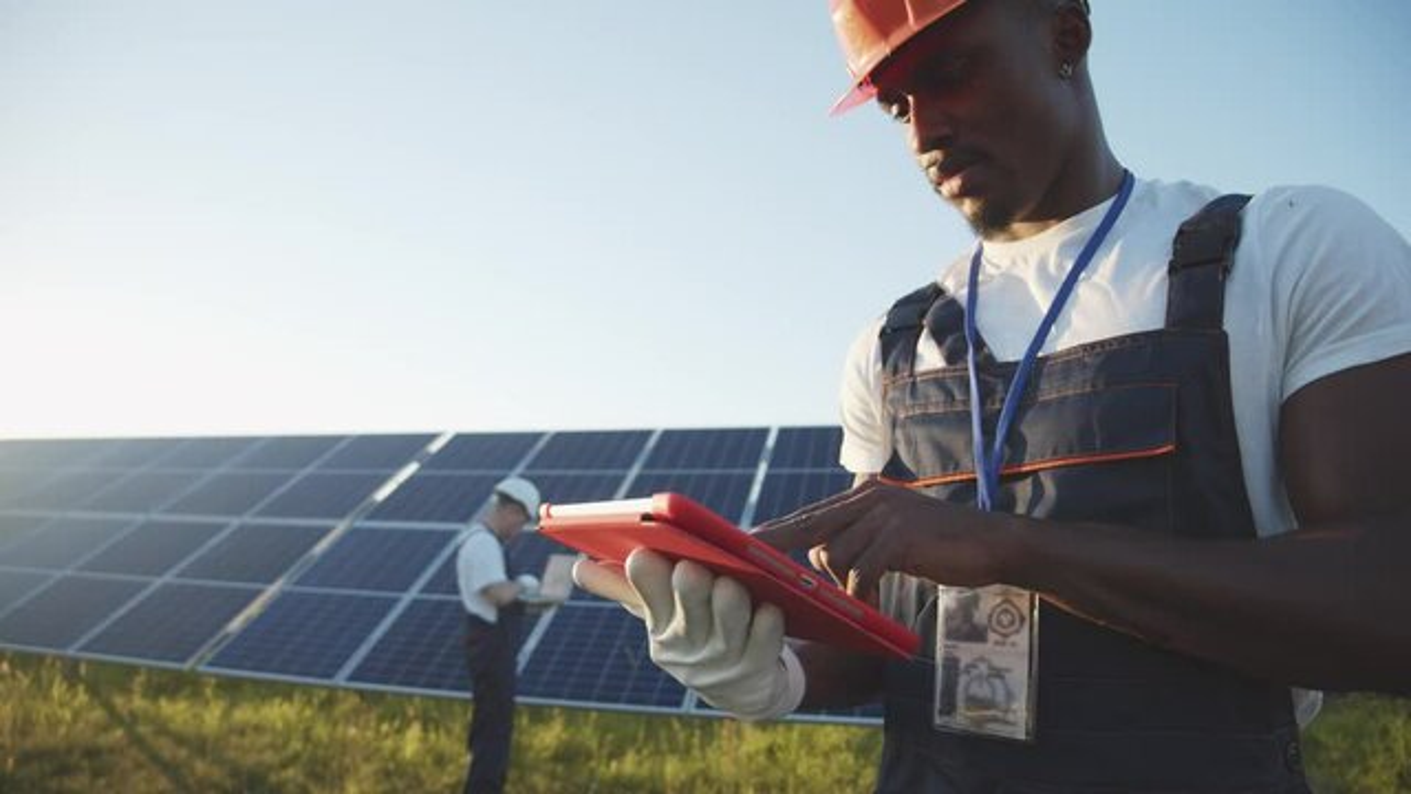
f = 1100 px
In this image, which is closer: the digital tablet or the blue lanyard?
Answer: digital tablet
Please report the distance between the lens and the white work glove at x=706, y=634. (Unit: millimetres) Just the number.
Answer: 714
Depth comparison between pixel x=697, y=603 and pixel x=953, y=345: which is farther?
Answer: pixel x=953, y=345
camera to the id badge distance pls
(Unit: millimetres) Just the number.
Answer: 711
Quick one: pixel x=1054, y=98 nearer the lens than pixel x=1268, y=501? Yes or no?
Answer: no
distance from camera to the chest pocket in millimetres? Just the number.
Answer: 708
